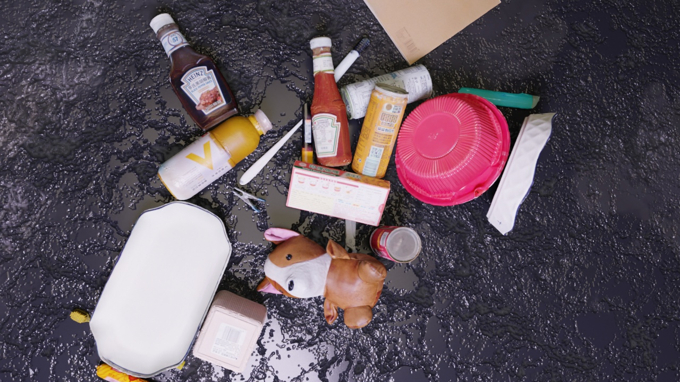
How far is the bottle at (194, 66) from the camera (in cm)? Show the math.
Endpoints: (157, 14), (221, 122)
Actual span ≈ 20.2 cm
Span in the image = √((221 − 157)² + (122 − 14)²) = 126 px
Focal length ≈ 490 px
Distance from the camera = focal length × actual span ÷ span in the image = 490 × 20.2 ÷ 126 = 78.6 cm
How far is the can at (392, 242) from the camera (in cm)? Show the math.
Endpoints: (369, 244), (421, 244)
Actual span ≈ 8.2 cm
Span in the image = 421 − 369 = 52 px
Distance from the camera = focal length × actual span ÷ span in the image = 490 × 8.2 ÷ 52 = 77.3 cm
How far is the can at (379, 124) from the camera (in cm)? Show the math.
Endpoints: (392, 85), (365, 175)
Actual span ≈ 15.1 cm
Span in the image = √((392 − 365)² + (175 − 85)²) = 94 px
Distance from the camera = focal length × actual span ÷ span in the image = 490 × 15.1 ÷ 94 = 78.7 cm
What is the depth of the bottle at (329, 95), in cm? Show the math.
Endpoints: (319, 37), (335, 166)
Actual span ≈ 21.2 cm
Span in the image = √((335 − 319)² + (166 − 37)²) = 130 px
Distance from the camera = focal length × actual span ÷ span in the image = 490 × 21.2 ÷ 130 = 79.9 cm
